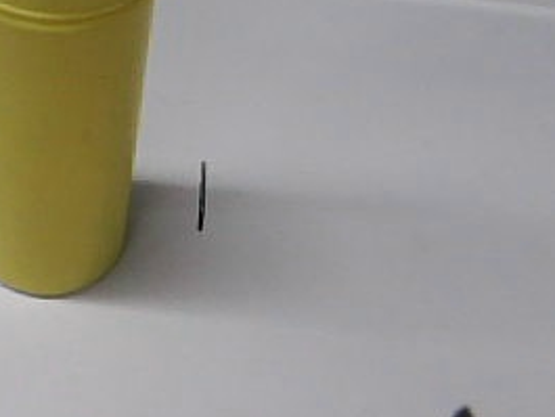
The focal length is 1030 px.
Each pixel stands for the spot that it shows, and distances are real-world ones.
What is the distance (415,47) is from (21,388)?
26.4 centimetres

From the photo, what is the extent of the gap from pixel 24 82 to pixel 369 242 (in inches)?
7.41

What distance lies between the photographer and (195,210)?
433 mm

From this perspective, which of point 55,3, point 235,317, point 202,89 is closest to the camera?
point 55,3

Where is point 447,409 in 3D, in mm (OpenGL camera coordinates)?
(63, -76, -397)

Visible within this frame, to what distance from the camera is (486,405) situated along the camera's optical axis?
401mm

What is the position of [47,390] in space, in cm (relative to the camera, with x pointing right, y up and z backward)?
(-8.4, -6.7, -36.8)

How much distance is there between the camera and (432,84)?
50.6cm

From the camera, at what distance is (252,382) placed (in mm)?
387

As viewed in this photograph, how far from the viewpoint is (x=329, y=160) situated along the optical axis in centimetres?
46.4

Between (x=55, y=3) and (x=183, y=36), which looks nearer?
(x=55, y=3)

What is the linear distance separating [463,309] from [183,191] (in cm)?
12.4

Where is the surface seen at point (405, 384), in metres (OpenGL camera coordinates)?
(0.048, -0.067, -0.399)

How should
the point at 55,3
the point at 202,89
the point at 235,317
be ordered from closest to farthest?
1. the point at 55,3
2. the point at 235,317
3. the point at 202,89

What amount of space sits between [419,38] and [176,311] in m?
0.205

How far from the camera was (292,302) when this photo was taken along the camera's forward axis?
1.354 feet

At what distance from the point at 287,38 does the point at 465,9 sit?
0.322 ft

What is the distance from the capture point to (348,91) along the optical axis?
0.494 m

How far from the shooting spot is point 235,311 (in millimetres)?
405

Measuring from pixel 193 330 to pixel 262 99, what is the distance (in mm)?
130

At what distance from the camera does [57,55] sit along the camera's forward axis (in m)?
0.290

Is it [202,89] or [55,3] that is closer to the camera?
[55,3]
